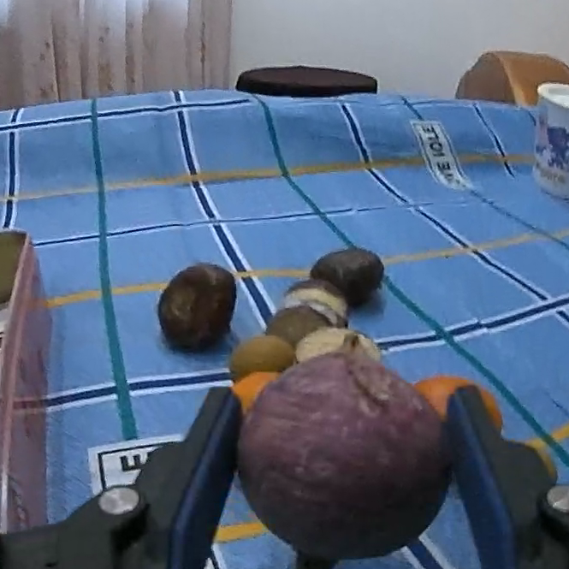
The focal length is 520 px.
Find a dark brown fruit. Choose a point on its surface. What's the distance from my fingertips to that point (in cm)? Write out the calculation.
Where the fingertips would meet: at (341, 403), depth ≈ 13.1 cm
Dark brown fruit: at (198, 297), depth ≈ 23.0 cm
Ahead = object depth − fingertip depth = 23.0 − 13.1 = 9.9 cm
Right of the fingertips ≈ -6.5 cm
Down from the fingertips ≈ -2.1 cm
Straight-line distance = √(ahead² + right² + down²) = √(9.9² + (-6.5)² + (-2.1)²) = 12.0 cm
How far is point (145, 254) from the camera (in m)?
0.306
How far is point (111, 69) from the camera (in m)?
1.580
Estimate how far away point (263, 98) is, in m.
0.468
